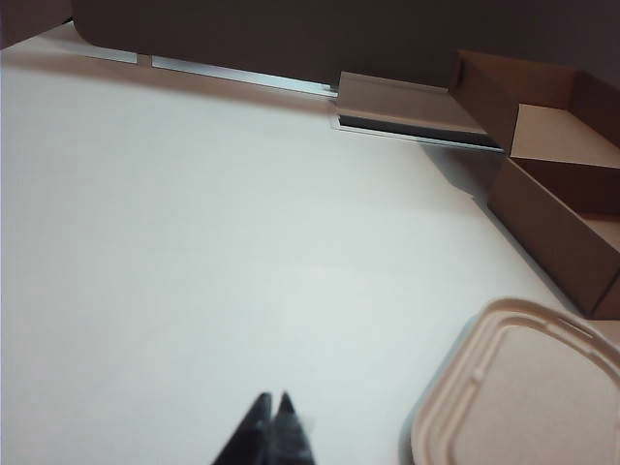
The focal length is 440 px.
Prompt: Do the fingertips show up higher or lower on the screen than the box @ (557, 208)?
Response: Lower.

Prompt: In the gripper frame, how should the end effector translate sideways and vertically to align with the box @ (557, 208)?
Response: 23.1 cm to the right, 10.1 cm down.

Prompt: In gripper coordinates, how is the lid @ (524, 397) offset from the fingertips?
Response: 13.9 cm to the right, 14.8 cm down, 13.2 cm forward.

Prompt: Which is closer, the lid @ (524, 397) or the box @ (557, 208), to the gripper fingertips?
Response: The lid.

